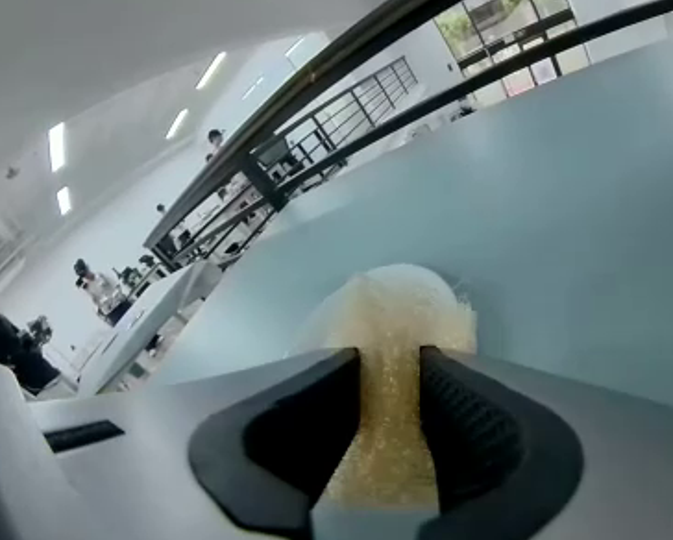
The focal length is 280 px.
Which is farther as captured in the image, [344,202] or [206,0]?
[206,0]

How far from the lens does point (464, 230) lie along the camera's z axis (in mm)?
243

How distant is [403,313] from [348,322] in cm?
2.4

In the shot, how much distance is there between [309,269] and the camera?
410mm

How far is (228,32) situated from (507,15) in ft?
19.06

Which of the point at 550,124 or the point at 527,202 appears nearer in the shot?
the point at 527,202

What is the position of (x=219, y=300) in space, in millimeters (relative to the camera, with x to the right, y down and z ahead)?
(-238, 66, 572)

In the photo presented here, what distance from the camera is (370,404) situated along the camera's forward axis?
0.11 m

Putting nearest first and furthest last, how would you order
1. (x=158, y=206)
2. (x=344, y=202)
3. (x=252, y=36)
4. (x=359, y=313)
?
1. (x=359, y=313)
2. (x=344, y=202)
3. (x=252, y=36)
4. (x=158, y=206)

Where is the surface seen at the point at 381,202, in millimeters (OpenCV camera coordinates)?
(67, -100, 406)

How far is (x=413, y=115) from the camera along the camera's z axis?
579 millimetres

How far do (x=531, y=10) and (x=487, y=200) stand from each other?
7261mm

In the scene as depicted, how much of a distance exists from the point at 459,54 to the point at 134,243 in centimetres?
837.0

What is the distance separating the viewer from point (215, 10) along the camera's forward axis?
7.087 feet

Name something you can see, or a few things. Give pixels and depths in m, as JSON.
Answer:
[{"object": "sponge", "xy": [392, 313], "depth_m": 0.117}]

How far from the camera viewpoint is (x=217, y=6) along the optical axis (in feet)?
7.07

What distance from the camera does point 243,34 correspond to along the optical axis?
8.177 ft

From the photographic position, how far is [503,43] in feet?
13.76
